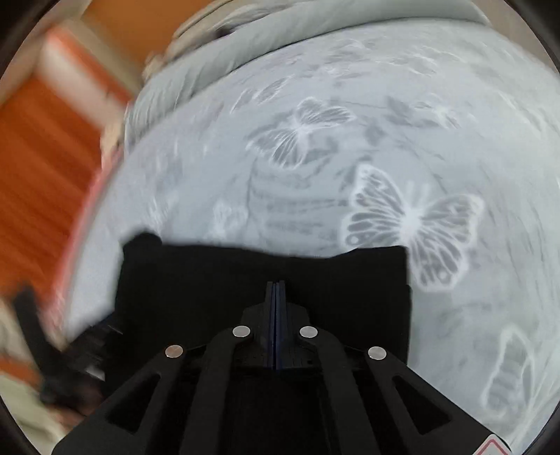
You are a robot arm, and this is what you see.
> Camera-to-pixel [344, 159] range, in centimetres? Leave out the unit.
18.9
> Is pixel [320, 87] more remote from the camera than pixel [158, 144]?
No.
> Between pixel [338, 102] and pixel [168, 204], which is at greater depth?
pixel [168, 204]
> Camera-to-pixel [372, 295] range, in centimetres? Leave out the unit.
12.4
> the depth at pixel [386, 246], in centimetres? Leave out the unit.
13.6
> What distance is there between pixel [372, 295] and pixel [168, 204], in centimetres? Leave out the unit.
32.2
